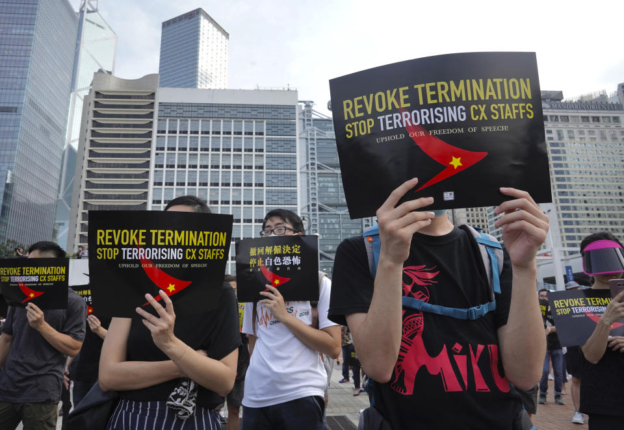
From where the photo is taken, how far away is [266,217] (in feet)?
11.5

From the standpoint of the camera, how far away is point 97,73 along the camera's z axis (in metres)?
77.6

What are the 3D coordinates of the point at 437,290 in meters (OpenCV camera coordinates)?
(0.47, 0.28, 1.51)

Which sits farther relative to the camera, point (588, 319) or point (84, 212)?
point (84, 212)

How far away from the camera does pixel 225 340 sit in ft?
6.53

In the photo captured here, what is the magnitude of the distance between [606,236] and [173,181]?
7763 cm

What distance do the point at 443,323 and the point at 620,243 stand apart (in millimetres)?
1937

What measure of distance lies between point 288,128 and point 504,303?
77.7m

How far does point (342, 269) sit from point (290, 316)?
55.6 inches

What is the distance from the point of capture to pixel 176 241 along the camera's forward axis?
1.65 meters

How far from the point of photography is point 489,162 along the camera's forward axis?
1.33m

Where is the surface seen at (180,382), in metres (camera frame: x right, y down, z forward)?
(-0.61, 0.77, 1.87)

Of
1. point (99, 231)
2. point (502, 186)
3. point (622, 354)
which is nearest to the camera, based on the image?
point (502, 186)

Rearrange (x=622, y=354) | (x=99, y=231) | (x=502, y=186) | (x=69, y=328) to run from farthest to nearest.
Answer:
(x=69, y=328) → (x=622, y=354) → (x=99, y=231) → (x=502, y=186)

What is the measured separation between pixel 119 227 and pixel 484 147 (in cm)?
141

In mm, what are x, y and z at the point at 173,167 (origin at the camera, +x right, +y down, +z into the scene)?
(-25731, -8779, 75562)

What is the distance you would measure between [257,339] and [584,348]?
89.3 inches

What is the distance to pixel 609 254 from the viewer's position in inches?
103

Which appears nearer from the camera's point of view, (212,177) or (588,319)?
(588,319)

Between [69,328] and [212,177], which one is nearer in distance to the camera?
[69,328]

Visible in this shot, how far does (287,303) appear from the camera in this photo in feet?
10.4

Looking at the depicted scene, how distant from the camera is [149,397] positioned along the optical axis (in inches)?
74.1

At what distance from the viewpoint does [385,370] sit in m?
1.36
